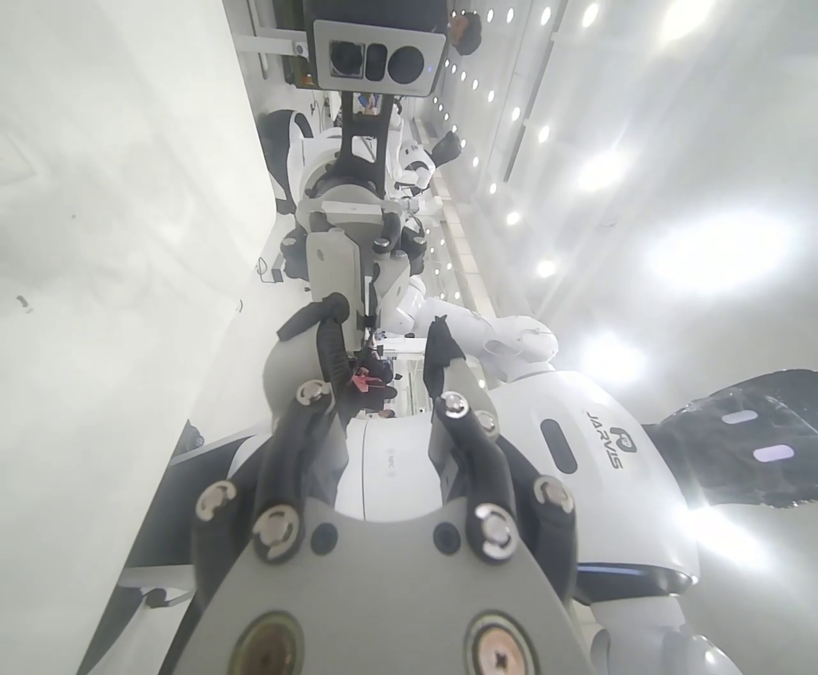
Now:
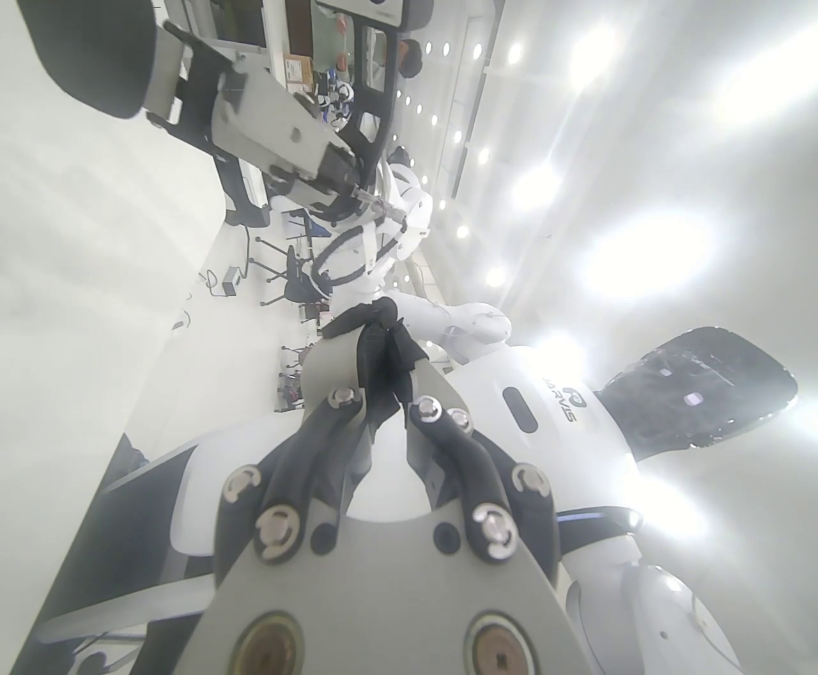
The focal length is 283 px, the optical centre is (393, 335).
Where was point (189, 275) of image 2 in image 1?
[242, 284]
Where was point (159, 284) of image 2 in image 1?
[216, 297]
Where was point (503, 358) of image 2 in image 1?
[546, 385]
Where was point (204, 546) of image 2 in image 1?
hidden
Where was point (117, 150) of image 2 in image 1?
[183, 178]
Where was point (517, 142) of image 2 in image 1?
[583, 118]
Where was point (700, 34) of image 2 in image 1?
out of view
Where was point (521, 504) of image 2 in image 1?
on the gripper
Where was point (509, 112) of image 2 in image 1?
[576, 83]
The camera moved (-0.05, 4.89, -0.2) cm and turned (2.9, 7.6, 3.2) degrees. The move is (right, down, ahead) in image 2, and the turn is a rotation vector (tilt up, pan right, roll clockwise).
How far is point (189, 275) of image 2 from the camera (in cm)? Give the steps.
Same point in image 1: (242, 284)
Lens distortion: small
With the camera's turn undone = (242, 284) rotated by (-2.9, -7.6, -3.2) degrees = (189, 305)
Shift in y = 305 − 275 = 30 px
Pixels from centre = 305 − 335 = -30 px
Depth = (focal length × move down − pixels from centre × move ahead) ÷ shift = (283 × 4.89 − (-30) × (-0.2)) ÷ 30 = (1383.87 − 6) ÷ 30 = 1377.87 ÷ 30 = 45.9 cm
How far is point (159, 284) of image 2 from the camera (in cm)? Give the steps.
Same point in image 1: (216, 297)
Lens distortion: small
With the camera's turn undone = (216, 297) rotated by (-2.9, -7.6, -3.2) degrees = (158, 320)
Shift in y = 320 − 284 = 36 px
Pixels from centre = 320 − 335 = -15 px
Depth = (focal length × move down − pixels from centre × move ahead) ÷ shift = (283 × 4.89 − (-15) × (-0.2)) ÷ 36 = (1383.87 − 3) ÷ 36 = 1380.87 ÷ 36 = 38.4 cm
